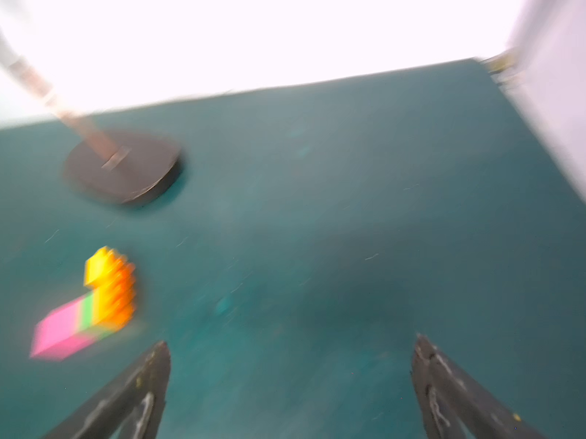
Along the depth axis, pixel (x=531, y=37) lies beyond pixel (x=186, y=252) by 5.0 centimeters.
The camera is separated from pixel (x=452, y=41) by 39.6 centimeters.
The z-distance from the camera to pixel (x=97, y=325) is 25.6 centimeters.
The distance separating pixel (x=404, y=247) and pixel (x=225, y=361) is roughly 21.8 centimeters.
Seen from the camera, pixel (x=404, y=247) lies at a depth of 28.0 centimeters.
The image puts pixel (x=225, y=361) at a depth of 23.6 centimeters.
